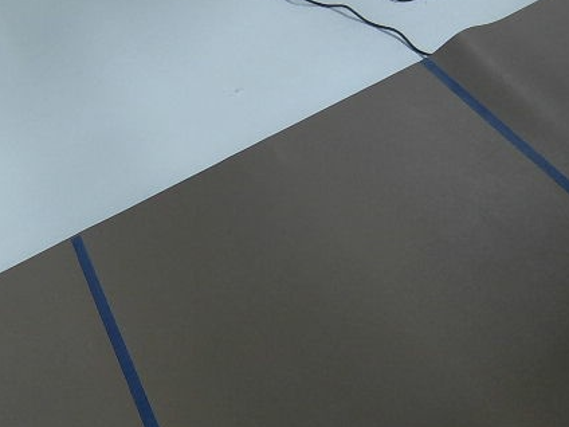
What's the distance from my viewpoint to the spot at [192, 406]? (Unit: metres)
About 0.475 metres from the camera.
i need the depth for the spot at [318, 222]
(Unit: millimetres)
I'd estimate 561 millimetres.
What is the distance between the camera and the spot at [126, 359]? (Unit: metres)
Depth: 0.507 metres.
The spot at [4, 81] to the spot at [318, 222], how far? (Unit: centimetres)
60.4 centimetres
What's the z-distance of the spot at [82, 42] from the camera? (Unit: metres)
It's 0.948 metres away.
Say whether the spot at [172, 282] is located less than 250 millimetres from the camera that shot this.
No.
